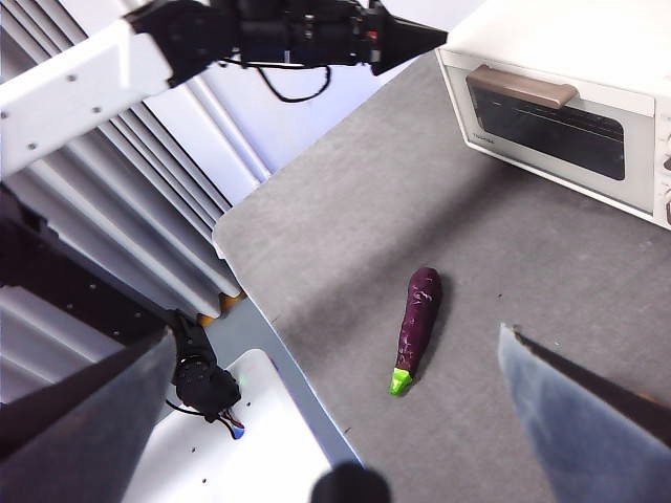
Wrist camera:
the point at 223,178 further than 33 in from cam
yes

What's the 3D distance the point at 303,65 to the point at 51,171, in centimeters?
Around 123.4 cm.

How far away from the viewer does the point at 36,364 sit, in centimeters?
162.2 cm or so.

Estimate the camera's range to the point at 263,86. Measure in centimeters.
Close to 150.8 cm.

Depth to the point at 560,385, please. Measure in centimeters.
The point at 560,385 sits about 9.1 cm away.

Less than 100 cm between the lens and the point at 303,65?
yes

